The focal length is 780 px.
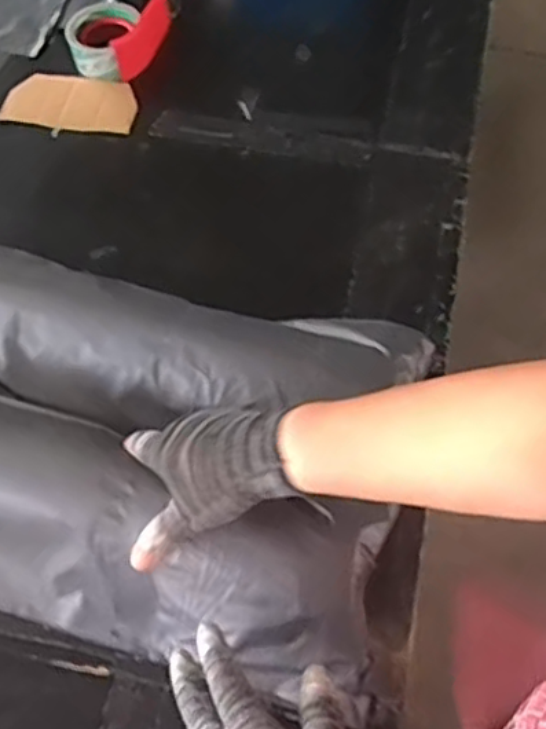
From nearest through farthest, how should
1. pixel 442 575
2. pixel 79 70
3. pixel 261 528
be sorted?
pixel 261 528
pixel 442 575
pixel 79 70

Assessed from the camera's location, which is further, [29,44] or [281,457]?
[29,44]

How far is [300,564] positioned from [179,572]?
0.297 feet

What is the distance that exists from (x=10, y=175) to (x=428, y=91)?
0.511 meters

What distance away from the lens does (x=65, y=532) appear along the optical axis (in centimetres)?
61.3

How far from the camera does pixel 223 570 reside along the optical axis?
585mm

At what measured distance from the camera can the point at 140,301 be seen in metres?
0.717

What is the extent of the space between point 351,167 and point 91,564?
0.518m

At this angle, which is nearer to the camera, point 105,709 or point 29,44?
point 105,709

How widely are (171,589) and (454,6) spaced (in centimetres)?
86.2

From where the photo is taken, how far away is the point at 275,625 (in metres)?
0.580

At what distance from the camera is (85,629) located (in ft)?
2.081

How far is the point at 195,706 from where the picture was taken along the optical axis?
0.511 m

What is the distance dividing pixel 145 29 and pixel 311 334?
20.22 inches

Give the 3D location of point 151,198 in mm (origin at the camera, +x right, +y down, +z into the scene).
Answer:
(-139, -191, 893)

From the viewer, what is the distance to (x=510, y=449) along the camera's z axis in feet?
1.421

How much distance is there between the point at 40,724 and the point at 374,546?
0.275 metres

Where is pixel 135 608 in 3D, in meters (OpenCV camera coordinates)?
(-0.103, 0.182, 0.623)

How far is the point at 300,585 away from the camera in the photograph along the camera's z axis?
0.573 metres

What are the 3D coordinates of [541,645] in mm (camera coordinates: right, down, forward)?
(230, 238, 689)

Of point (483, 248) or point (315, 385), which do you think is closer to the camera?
point (315, 385)

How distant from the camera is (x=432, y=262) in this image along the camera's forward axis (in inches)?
32.21

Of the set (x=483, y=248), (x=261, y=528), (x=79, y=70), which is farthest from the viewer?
(x=483, y=248)
